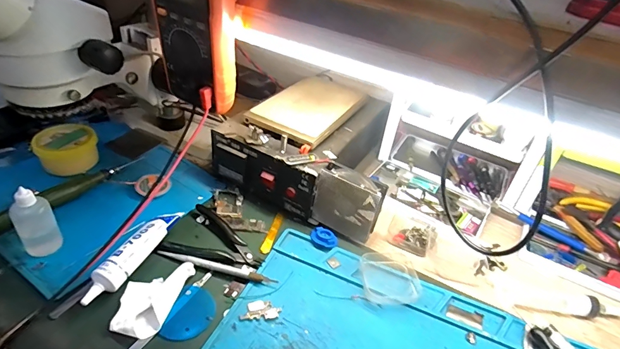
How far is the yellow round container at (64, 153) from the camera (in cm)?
53.5
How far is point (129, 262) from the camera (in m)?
0.405
